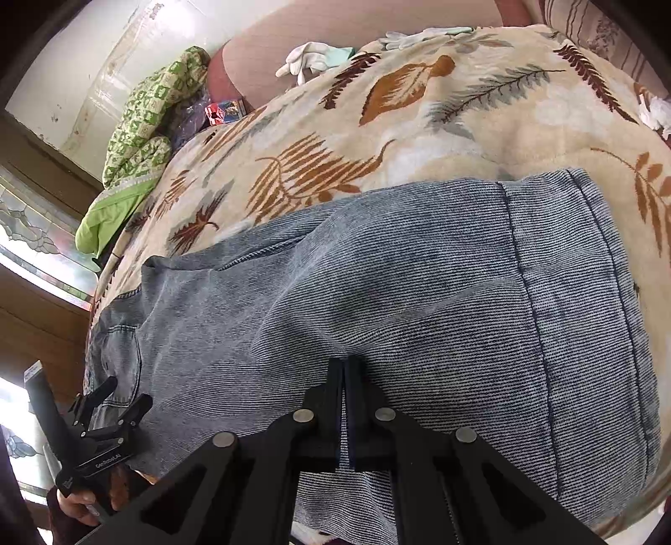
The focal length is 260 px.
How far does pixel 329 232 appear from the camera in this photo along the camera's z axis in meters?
0.13

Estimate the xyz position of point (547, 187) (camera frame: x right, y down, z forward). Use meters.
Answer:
(0.100, -0.053, 0.086)

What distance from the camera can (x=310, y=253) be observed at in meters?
0.14

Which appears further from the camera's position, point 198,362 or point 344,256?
point 198,362

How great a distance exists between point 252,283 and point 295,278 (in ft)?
0.18

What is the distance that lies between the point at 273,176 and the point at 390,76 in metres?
0.21

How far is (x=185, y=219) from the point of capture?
326 millimetres

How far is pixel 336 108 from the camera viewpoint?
0.835 ft

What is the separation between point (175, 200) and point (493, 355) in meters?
0.54

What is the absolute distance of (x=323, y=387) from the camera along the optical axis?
0.317 ft

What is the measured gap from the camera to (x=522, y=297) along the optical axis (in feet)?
0.29

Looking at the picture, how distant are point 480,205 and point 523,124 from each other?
13.3 centimetres

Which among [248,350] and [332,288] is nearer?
[332,288]

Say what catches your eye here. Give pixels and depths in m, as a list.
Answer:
- pants (419, 273): 0.105 m

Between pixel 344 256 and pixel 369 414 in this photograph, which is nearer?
pixel 369 414

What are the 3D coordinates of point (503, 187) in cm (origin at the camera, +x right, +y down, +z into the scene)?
(7.6, -5.1, 9.5)

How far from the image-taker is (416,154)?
12.7 cm

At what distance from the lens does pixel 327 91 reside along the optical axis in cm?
29.0
